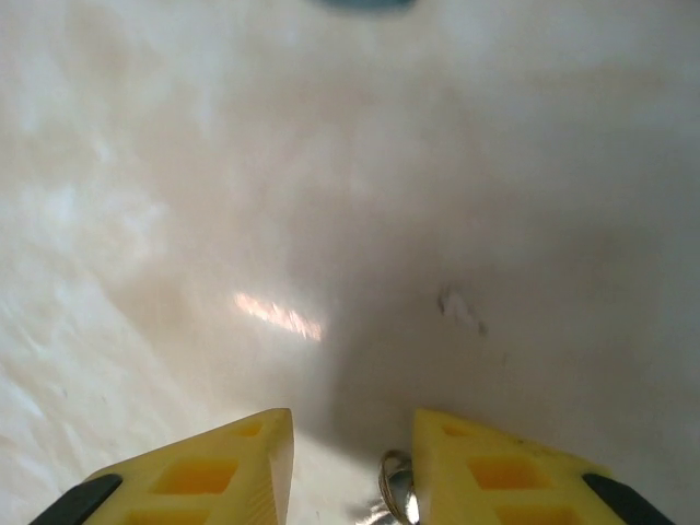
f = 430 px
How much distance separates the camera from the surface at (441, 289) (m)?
0.087 m
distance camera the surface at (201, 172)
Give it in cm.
10.1 cm
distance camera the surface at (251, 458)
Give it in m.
0.069 m
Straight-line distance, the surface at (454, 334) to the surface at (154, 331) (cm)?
7.9 cm
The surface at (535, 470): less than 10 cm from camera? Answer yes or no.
Yes
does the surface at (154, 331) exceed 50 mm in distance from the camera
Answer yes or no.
Yes
